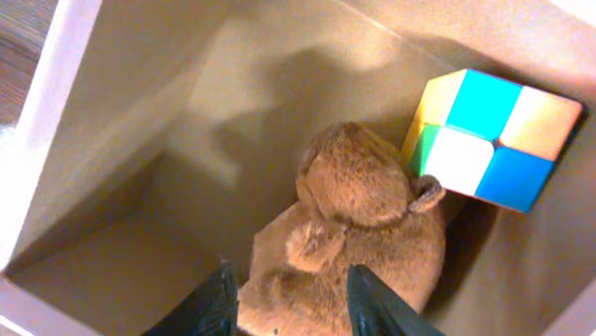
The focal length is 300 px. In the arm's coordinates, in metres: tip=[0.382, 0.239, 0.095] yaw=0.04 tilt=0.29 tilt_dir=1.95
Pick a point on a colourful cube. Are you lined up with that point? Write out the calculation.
Colourful cube: pixel (489, 132)
Going straight down, the gripper lands at: (301, 243)
Offset right in the image ≈ 0.078 m
Offset up in the image ≈ 0.044 m
Image right, in the arm's axes = (cos(yaw), sin(yaw)) = (cos(0.04), sin(0.04)) = (0.999, 0.040)
Image up, in the arm's axes = (-sin(yaw), cos(yaw)) = (-0.040, 0.999)
Move = offset right × image right + offset up × image up = 0.078 × (0.999, 0.040) + 0.044 × (-0.040, 0.999) = (0.076, 0.047) m
New position = tip + move = (0.382, 0.239) + (0.076, 0.047) = (0.458, 0.286) m
Length of the move = √(0.076² + 0.047²) = 0.089 m
Lined up (within 0.02 m)? 0.089 ≥ 0.02, so no
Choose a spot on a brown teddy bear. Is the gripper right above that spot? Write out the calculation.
Brown teddy bear: pixel (365, 218)
Going straight down, the gripper lands at: (301, 243)
Offset right in the image ≈ 0.025 m
Offset up in the image ≈ 0.009 m
Image right, in the arm's axes = (cos(yaw), sin(yaw)) = (cos(0.04), sin(0.04)) = (0.999, 0.040)
Image up, in the arm's axes = (-sin(yaw), cos(yaw)) = (-0.040, 0.999)
Move = offset right × image right + offset up × image up = 0.025 × (0.999, 0.040) + 0.009 × (-0.040, 0.999) = (0.025, 0.010) m
New position = tip + move = (0.382, 0.239) + (0.025, 0.010) = (0.407, 0.249) m
Length of the move = √(0.025² + 0.010²) = 0.027 m
Lined up (within 0.02 m)? 0.027 ≥ 0.02, so no
